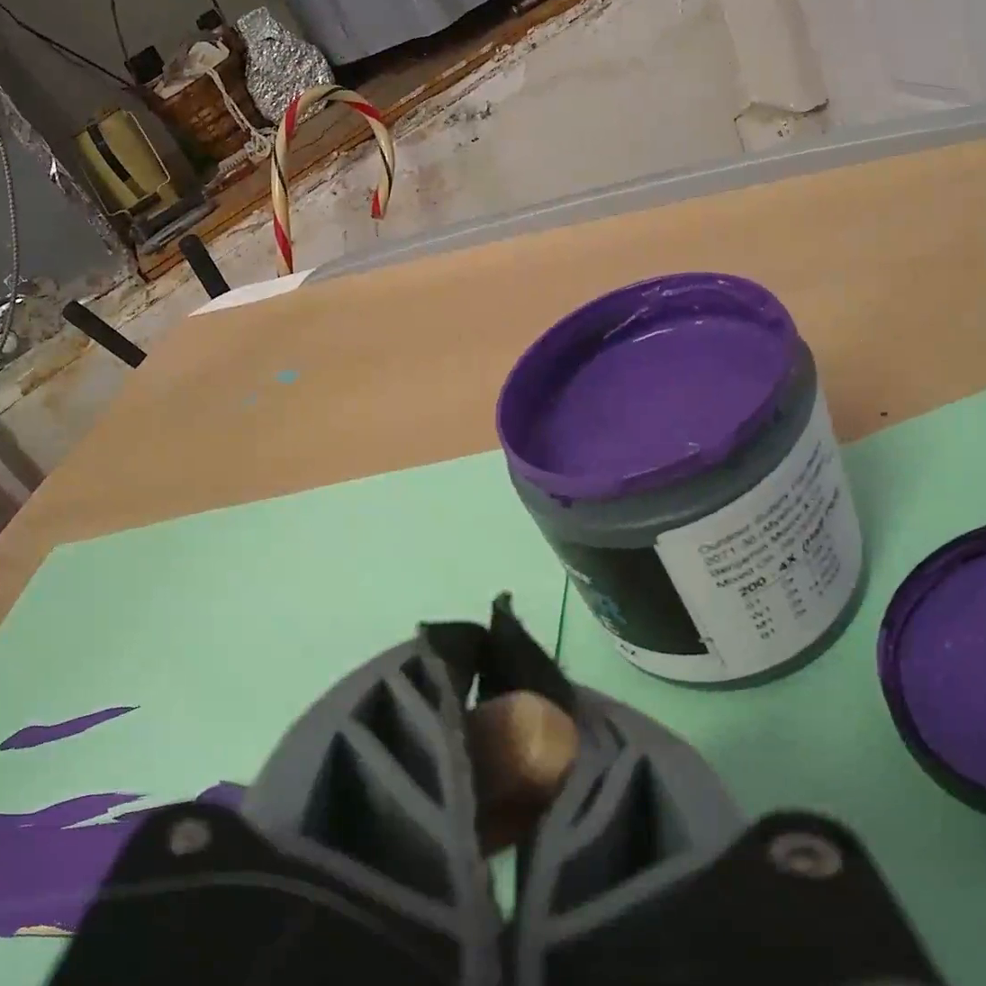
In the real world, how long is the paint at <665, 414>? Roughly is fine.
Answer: About 10 cm, I think.
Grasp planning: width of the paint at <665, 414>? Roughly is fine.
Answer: About 6 cm across.
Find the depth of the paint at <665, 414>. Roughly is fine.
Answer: About 20 cm from the camera.
